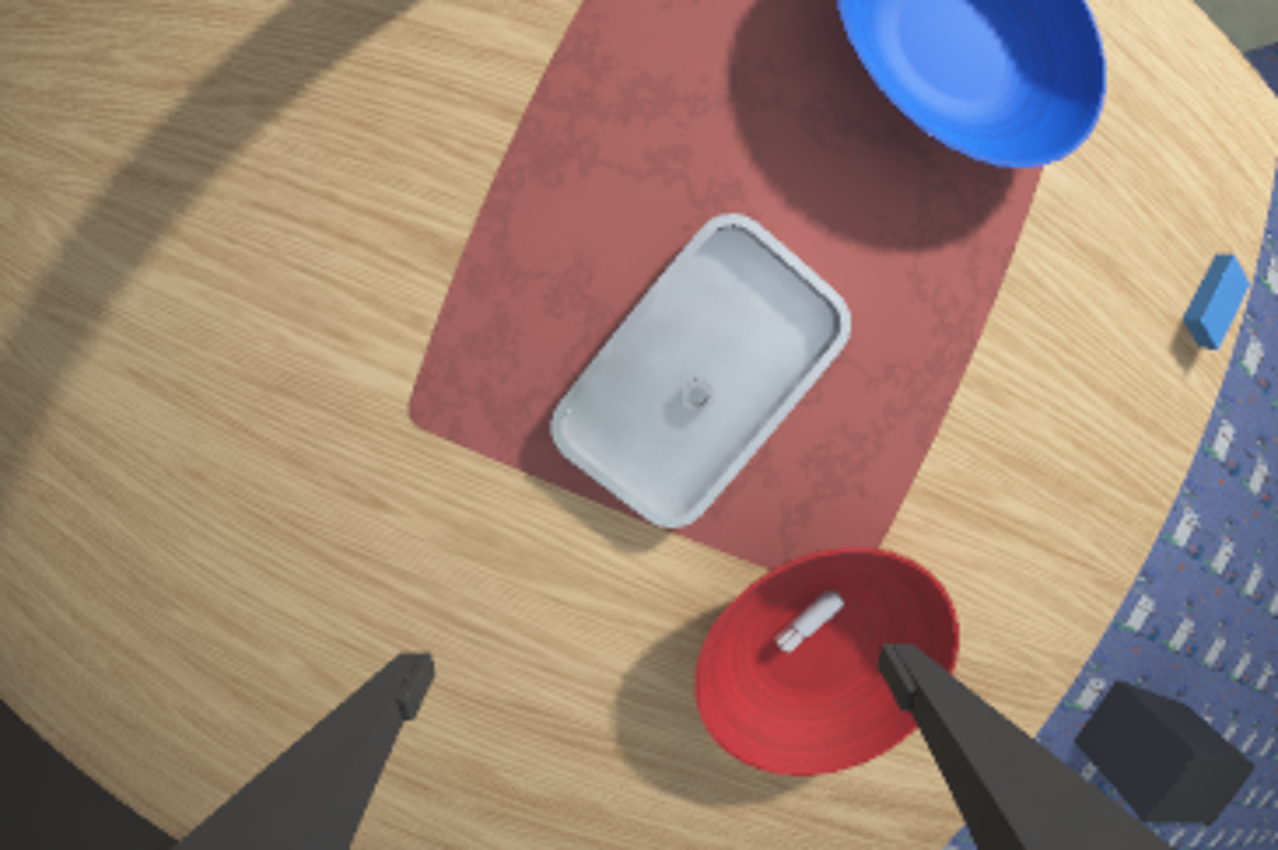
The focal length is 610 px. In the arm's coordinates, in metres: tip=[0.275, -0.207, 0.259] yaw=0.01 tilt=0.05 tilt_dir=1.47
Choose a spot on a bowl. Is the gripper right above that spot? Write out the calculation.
Bowl: pixel (828, 669)
Going straight down, the gripper lands at: (650, 426)
Gap right in the picture ≈ 0.114 m
Gap up in the picture ≈ -0.165 m
Picture right, in the arm's axes = (cos(yaw), sin(yaw)) = (cos(0.01), sin(0.01)) = (1.000, 0.010)
Picture up, in the arm's axes = (-sin(yaw), cos(yaw)) = (-0.010, 1.000)
Move = gap right · picture right + gap up · picture up = 0.114 · (1.000, 0.010) + (-0.165) · (-0.010, 1.000) = (0.116, -0.164) m
Goal = tip + move = (0.275, -0.207) + (0.116, -0.164) = (0.391, -0.371) m
Length of the move = √(0.116² + (-0.164)²) = 0.201 m
Lined up (within 0.02 m)? 0.201 ≥ 0.02, so no
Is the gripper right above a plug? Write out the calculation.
Plug: pixel (810, 620)
Going straight down, the gripper lands at: (650, 426)
Gap right in the picture ≈ 0.095 m
Gap up in the picture ≈ -0.118 m
Picture right, in the arm's axes = (cos(yaw), sin(yaw)) = (cos(0.01), sin(0.01)) = (1.000, 0.010)
Picture up, in the arm's axes = (-sin(yaw), cos(yaw)) = (-0.010, 1.000)
Move = gap right · picture right + gap up · picture up = 0.095 · (1.000, 0.010) + (-0.118) · (-0.010, 1.000) = (0.096, -0.117) m
Goal = tip + move = (0.275, -0.207) + (0.096, -0.117) = (0.371, -0.324) m
Length of the move = √(0.096² + (-0.117)²) = 0.151 m
Lined up (within 0.02 m)? 0.151 ≥ 0.02, so no
